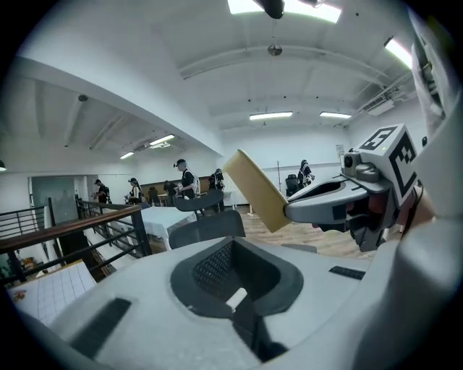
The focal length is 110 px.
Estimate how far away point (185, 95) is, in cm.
182.3
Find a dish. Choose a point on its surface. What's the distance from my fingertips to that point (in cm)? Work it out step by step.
Where the fingertips would meet: at (238, 234), depth ≈ 11.0 cm
Dish: at (257, 191), depth ≈ 16.5 cm
Ahead = object depth - fingertip depth = 16.5 - 11.0 = 5.5 cm
Right of the fingertips ≈ 3.2 cm
Down from the fingertips ≈ -4.1 cm
Distance = √(ahead² + right² + down²) = √(5.5² + 3.2² + (-4.1)²) = 7.6 cm
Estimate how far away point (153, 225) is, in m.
1.187
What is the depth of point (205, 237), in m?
0.620
